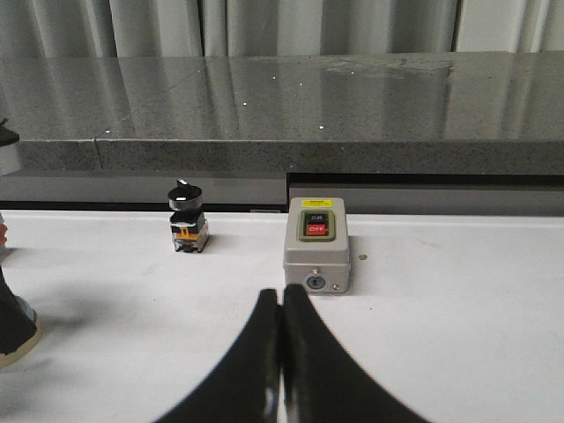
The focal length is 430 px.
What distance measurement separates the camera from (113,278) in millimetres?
426

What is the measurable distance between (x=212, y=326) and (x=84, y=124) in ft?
1.127

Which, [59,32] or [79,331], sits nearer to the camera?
[79,331]

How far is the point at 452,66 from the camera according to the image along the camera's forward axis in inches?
33.00

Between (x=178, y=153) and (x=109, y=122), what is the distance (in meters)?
0.135

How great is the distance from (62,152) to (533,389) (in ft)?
1.692

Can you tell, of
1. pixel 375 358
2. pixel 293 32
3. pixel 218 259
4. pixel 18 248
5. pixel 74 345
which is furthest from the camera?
pixel 293 32

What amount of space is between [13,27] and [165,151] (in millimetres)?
906

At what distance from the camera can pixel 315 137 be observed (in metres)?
0.494

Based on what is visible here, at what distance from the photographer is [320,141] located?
48.1 cm

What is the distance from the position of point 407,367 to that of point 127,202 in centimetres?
38.9

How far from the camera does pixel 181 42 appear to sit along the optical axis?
106.6 cm

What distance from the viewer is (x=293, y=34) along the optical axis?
107.7 centimetres

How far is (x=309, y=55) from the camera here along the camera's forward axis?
1.014 metres

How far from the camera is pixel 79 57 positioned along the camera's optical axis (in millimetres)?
1125

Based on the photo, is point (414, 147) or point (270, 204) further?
point (270, 204)

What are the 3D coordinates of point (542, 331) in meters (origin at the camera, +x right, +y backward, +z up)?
(0.208, -0.347, -0.103)

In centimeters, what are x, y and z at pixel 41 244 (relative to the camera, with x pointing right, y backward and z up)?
(-26.4, -48.7, -4.8)

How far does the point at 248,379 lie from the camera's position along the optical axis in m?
0.072

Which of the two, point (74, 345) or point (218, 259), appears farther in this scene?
point (218, 259)

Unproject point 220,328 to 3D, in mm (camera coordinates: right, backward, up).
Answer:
(-49, -362, -106)

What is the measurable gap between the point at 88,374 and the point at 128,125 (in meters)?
0.324

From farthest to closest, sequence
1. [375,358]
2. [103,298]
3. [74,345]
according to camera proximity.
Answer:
[103,298] → [74,345] → [375,358]
